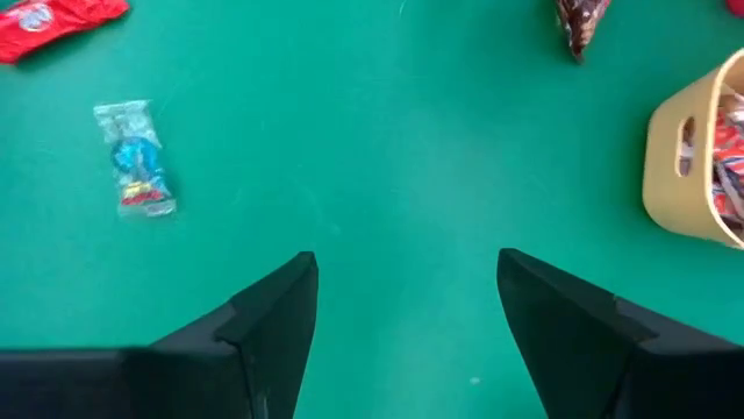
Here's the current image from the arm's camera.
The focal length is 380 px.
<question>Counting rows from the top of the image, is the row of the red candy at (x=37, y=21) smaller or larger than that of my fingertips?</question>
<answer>smaller</answer>
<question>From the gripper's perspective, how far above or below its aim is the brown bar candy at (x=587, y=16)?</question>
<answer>up 86 millimeters</answer>
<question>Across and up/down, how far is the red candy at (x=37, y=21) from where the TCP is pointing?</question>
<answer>left 215 millimeters, up 83 millimeters</answer>
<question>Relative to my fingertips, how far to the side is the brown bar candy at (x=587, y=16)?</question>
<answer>right 124 millimeters</answer>
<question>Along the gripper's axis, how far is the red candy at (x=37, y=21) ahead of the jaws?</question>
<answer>160 millimeters</answer>
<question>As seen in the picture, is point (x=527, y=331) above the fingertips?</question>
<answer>no</answer>
